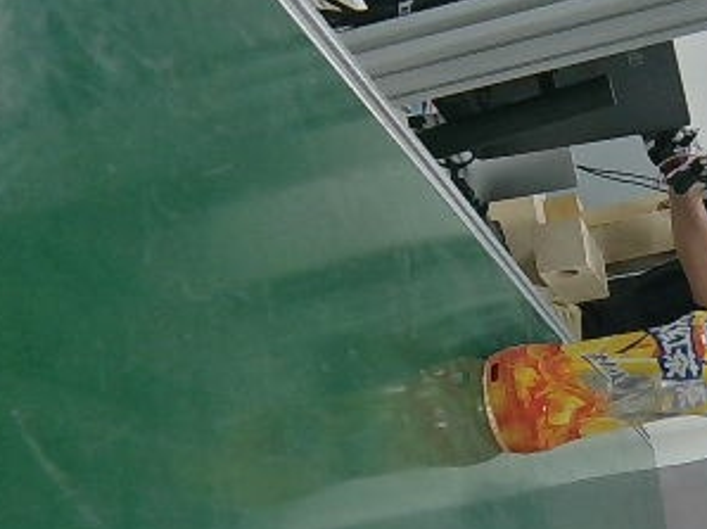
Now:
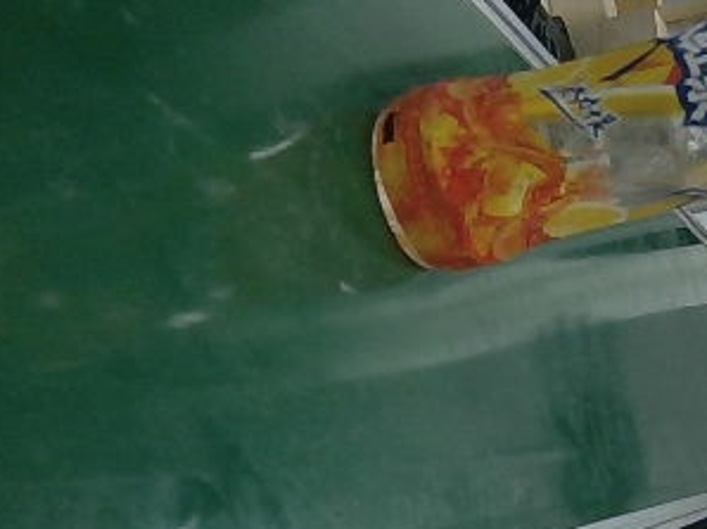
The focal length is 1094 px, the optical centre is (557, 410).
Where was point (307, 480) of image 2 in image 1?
out of view
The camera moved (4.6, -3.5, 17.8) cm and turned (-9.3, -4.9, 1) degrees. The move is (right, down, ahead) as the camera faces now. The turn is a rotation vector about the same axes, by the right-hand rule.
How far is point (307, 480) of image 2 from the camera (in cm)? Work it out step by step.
Match in image 1: out of view, so can't triangulate
Estimated depth ≈ 29.1 cm
